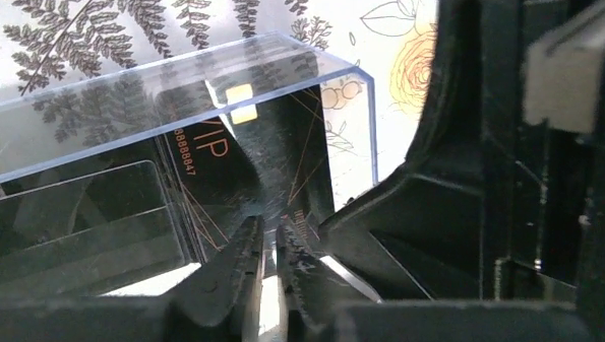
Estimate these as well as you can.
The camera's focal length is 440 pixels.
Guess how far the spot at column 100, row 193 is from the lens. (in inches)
That's 6.4 inches.
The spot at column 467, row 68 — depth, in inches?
About 2.8 inches from the camera.
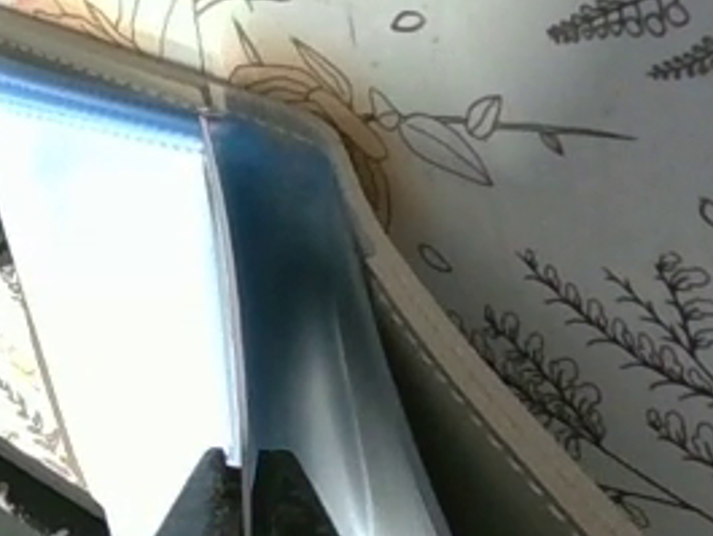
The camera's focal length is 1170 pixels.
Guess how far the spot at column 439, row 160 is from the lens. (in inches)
That's 5.1 inches.
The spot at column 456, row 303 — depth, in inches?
About 5.5 inches from the camera.
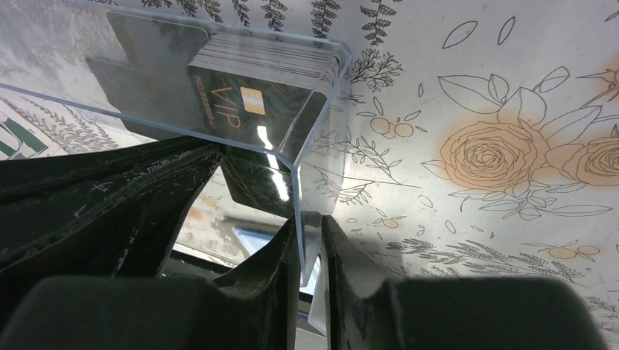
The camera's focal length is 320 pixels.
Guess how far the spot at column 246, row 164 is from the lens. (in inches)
That's 5.9 inches.
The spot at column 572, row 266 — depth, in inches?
About 6.6 inches from the camera.
